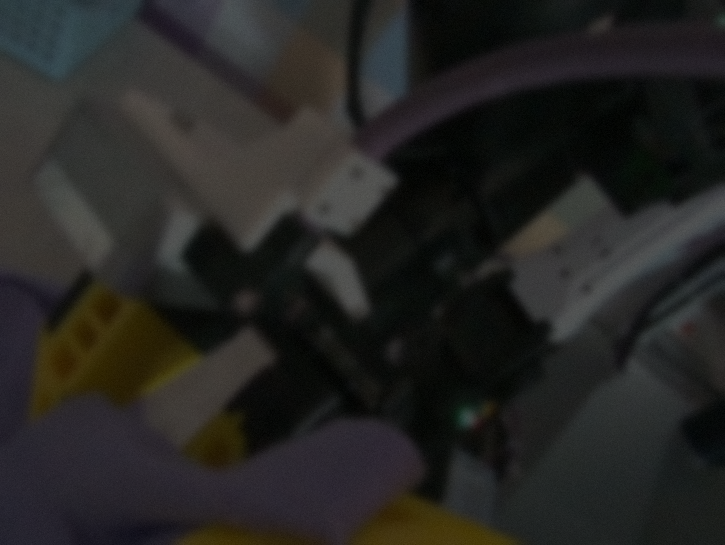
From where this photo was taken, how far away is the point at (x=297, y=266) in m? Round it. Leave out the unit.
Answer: 0.14
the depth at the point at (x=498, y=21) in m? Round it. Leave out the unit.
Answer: 0.14
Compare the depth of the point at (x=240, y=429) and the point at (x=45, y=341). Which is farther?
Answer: point at (x=45, y=341)
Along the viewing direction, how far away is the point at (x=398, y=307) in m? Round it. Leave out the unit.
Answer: 0.20
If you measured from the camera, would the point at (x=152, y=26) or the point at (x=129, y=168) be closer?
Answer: point at (x=129, y=168)
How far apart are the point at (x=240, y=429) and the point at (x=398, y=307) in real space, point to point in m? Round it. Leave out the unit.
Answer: 0.06
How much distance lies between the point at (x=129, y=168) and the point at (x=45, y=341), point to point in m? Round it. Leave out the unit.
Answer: 0.10
